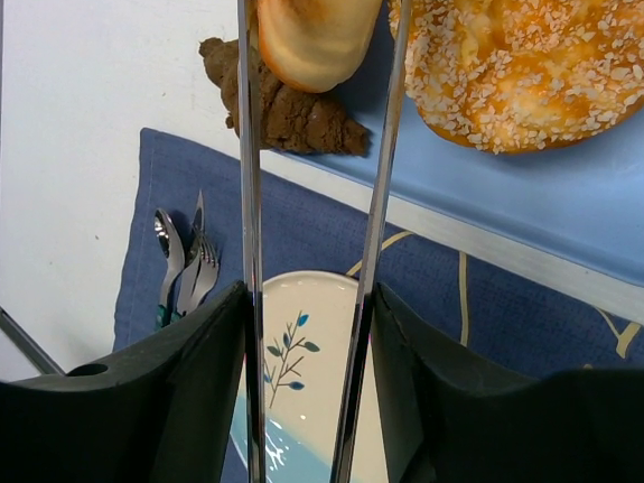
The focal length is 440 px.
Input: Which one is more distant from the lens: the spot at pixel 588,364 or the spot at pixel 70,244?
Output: The spot at pixel 70,244.
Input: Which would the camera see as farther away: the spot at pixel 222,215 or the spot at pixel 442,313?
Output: The spot at pixel 222,215.
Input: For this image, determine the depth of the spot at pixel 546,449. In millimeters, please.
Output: Roughly 37 mm.
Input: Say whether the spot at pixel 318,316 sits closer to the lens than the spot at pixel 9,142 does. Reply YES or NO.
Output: YES.
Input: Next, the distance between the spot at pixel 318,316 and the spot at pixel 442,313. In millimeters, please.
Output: Roughly 93 mm.
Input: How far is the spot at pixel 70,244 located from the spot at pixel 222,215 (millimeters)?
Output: Roughly 272 mm.
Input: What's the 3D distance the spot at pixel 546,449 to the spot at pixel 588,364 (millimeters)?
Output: Roughly 228 mm.
